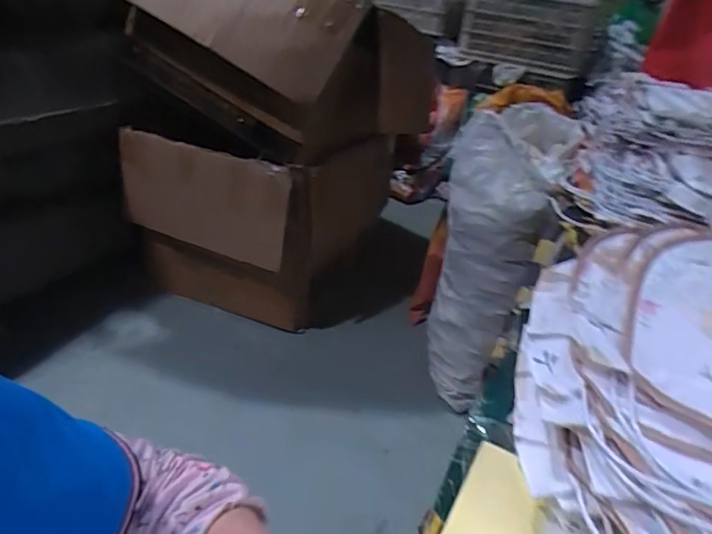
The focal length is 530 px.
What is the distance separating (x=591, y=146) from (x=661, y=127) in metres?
0.153

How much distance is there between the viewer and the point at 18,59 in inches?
53.88

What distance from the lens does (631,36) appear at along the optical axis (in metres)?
2.224

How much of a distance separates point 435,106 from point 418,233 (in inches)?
26.16

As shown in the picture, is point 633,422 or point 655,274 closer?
point 633,422

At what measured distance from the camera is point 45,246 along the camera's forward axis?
5.417 ft

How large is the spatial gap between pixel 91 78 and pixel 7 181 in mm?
394

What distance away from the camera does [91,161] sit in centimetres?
160.3

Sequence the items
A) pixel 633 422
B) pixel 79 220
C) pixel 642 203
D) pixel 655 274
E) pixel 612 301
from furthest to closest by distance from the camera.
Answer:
pixel 79 220, pixel 642 203, pixel 655 274, pixel 612 301, pixel 633 422

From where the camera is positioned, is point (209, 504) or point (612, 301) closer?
point (209, 504)

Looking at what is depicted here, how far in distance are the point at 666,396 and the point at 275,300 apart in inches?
54.91

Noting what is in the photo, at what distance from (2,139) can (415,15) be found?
191.4 centimetres

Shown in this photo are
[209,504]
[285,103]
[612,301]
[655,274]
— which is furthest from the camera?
[285,103]

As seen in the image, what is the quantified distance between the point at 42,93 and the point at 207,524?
1.358m

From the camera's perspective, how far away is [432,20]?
8.357ft

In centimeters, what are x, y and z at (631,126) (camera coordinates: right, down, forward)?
(54.4, -27.8, 105.6)

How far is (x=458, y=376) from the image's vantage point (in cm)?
145.1

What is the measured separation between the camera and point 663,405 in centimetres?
41.1

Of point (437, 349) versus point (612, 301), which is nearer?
point (612, 301)

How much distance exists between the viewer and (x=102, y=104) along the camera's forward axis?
156.9 centimetres

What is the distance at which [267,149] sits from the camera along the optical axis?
1439 millimetres

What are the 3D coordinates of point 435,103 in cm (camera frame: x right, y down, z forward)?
(37.9, -78.1, 255.7)

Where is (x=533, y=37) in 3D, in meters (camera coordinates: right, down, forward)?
(0.790, -1.022, 2.381)
